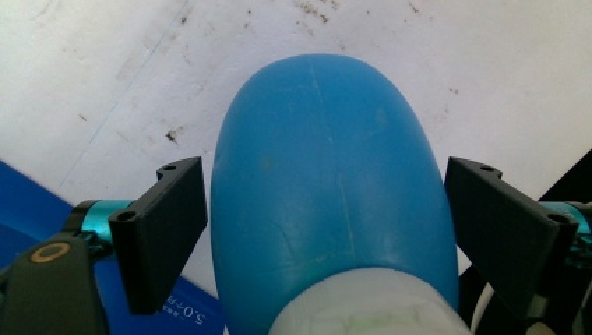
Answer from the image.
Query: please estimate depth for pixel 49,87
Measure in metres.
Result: The depth is 0.194 metres.
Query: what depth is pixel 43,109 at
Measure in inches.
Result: Somewhere near 7.8 inches.
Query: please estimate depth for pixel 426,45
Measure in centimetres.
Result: 20.8 centimetres or so.
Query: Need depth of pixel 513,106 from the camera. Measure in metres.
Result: I'd say 0.225 metres.
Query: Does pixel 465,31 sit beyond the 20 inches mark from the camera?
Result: No
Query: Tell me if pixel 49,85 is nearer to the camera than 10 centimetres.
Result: No
